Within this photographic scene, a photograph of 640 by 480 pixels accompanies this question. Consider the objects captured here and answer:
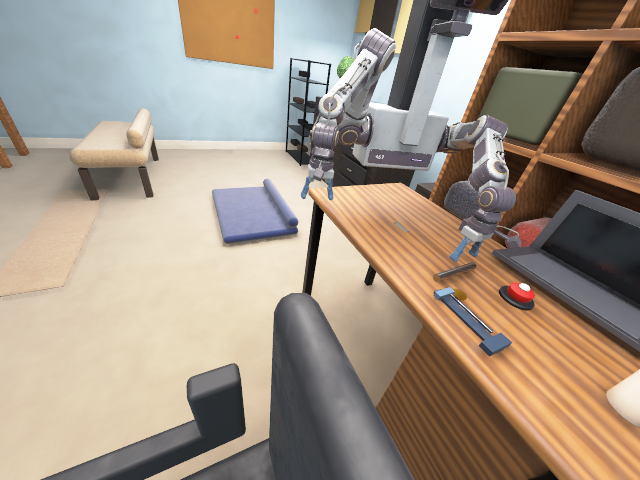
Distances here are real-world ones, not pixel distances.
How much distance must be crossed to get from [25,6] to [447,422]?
15.558 ft

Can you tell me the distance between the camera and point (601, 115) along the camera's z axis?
88.8 cm

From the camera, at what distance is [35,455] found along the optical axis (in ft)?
2.973

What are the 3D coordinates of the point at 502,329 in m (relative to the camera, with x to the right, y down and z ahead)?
(0.475, 0.233, 0.653)

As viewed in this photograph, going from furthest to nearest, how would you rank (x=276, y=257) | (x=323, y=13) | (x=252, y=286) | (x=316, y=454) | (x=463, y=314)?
(x=323, y=13), (x=276, y=257), (x=252, y=286), (x=463, y=314), (x=316, y=454)

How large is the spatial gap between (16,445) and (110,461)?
99.7 centimetres

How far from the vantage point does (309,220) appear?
8.266 ft

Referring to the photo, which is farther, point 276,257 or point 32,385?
point 276,257

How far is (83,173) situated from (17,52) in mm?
1916

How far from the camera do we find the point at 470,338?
24.26 inches

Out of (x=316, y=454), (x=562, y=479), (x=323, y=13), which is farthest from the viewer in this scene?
(x=323, y=13)

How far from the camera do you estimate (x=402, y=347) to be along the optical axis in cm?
146.6

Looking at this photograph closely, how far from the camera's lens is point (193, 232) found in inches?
83.09

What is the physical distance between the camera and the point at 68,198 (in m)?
2.271

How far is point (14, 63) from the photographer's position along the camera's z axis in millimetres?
2697

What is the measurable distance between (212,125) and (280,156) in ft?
3.566

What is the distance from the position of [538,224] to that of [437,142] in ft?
2.085

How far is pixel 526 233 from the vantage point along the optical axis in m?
1.123

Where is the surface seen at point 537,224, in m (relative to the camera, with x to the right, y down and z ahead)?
(0.983, -0.070, 1.135)

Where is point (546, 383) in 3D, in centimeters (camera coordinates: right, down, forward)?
(49.1, 31.1, 54.4)

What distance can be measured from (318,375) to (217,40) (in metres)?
4.264

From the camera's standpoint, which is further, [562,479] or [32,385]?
[32,385]

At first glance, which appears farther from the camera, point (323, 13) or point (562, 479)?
point (323, 13)
